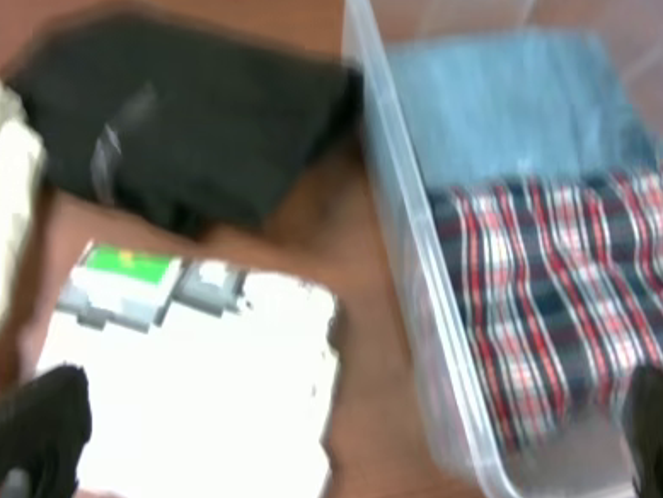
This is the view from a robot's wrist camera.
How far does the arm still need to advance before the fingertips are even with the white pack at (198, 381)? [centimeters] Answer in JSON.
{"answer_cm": 18.9}

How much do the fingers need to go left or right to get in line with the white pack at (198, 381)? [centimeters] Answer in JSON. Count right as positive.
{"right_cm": -10.2}

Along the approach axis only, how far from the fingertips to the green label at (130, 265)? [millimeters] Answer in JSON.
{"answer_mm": 274}

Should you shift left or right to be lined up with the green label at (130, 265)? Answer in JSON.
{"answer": "left"}

